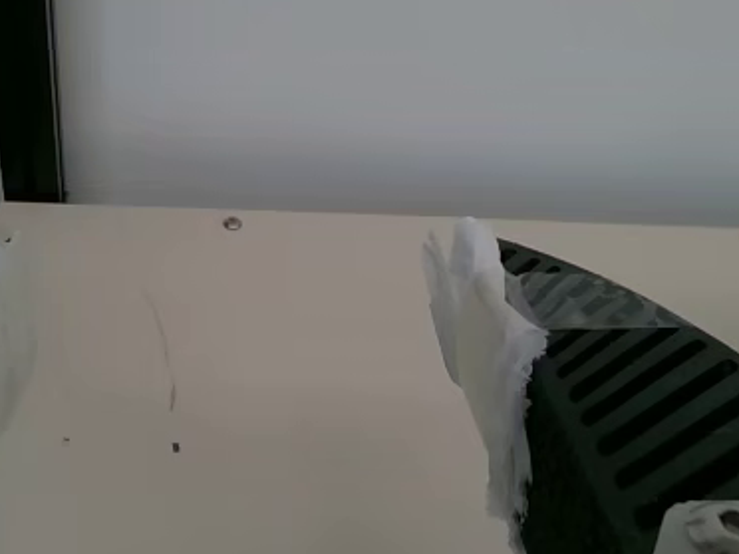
Is it the case that the spot at (134, 298) is closer to the camera than the spot at (698, 14)? Write 1 for yes and 0 for no.
1

Is it the case that the spot at (283, 280) is closer to the camera than the spot at (265, 429)? Write 1 for yes and 0 for no.
0

Is it the case that the spot at (336, 394) is closer to the camera than the spot at (636, 282)? Write 1 for yes and 0 for no.
1

What's the distance from my viewpoint to the spot at (438, 425)?
47.3 centimetres

What distance is there between the spot at (438, 425) and the spot at (265, 429)?
10.5 centimetres

